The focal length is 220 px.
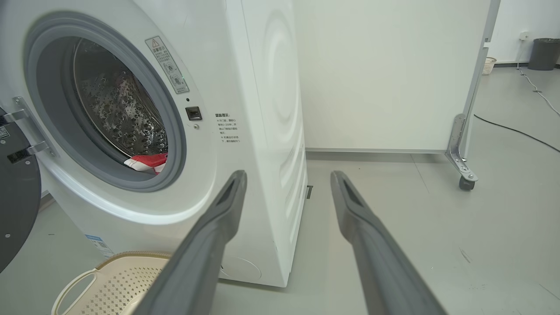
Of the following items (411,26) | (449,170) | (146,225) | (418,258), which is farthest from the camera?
(449,170)

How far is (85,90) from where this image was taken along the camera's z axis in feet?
1.539

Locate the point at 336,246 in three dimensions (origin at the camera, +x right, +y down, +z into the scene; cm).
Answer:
(17.7, 22.1, 64.0)

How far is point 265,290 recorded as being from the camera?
555 millimetres

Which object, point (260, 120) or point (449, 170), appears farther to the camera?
point (449, 170)

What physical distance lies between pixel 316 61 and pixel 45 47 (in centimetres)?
73.0

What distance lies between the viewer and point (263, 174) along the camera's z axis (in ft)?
1.153

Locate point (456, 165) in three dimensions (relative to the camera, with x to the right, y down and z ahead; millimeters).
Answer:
(687, -28, 798)

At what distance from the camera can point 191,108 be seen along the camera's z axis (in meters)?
0.327

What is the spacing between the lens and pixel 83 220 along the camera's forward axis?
55.7cm

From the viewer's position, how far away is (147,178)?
446mm

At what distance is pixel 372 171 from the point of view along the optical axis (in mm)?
922

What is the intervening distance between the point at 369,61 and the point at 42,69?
0.868m

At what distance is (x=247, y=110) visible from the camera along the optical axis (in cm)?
29.5

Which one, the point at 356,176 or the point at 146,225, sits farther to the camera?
the point at 356,176

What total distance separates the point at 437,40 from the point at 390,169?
0.484 m

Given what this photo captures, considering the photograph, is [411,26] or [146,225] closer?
[146,225]

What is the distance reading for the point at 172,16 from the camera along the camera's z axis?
0.254 metres

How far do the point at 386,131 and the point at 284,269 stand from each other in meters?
0.690

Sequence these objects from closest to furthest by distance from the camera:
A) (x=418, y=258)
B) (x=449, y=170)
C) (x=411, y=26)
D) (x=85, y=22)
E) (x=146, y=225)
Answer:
(x=85, y=22) < (x=146, y=225) < (x=418, y=258) < (x=411, y=26) < (x=449, y=170)

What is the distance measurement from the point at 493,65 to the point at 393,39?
2.376 metres

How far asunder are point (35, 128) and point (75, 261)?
1.688ft

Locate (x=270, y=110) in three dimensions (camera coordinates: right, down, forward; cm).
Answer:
(-1.2, -11.1, 38.8)
